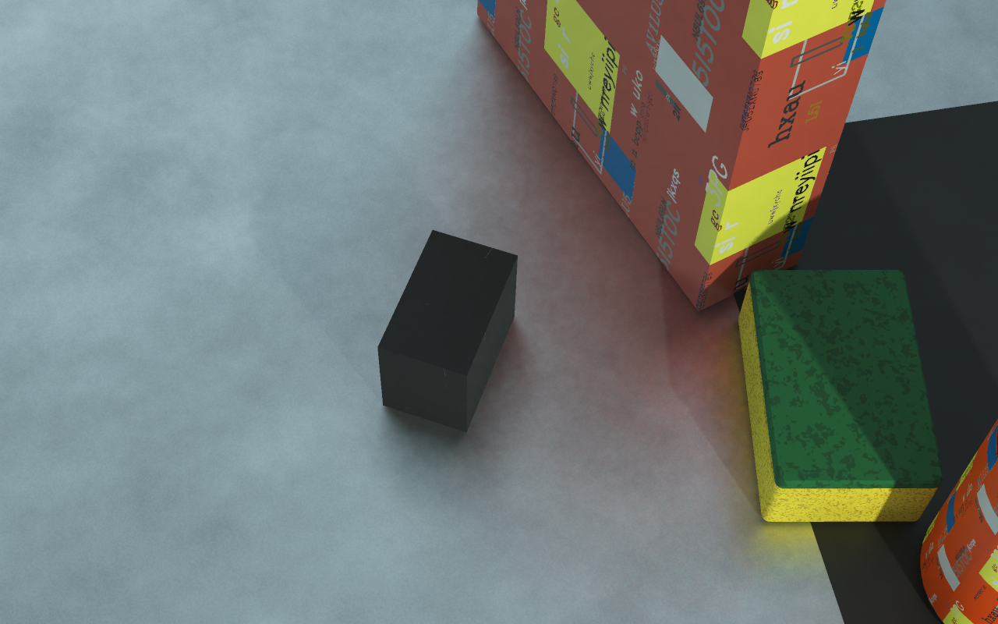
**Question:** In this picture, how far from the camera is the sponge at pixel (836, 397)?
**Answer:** 0.592 m.

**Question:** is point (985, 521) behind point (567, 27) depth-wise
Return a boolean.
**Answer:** False

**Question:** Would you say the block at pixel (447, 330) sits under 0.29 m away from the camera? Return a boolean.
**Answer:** False

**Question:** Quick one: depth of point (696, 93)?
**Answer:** 0.572 m.

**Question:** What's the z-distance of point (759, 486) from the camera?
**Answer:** 0.607 m.

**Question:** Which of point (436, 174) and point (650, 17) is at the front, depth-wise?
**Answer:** Point (650, 17).

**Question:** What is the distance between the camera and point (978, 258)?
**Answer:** 0.676 m.

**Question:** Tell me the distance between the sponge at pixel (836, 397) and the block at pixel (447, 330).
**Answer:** 0.158 m.

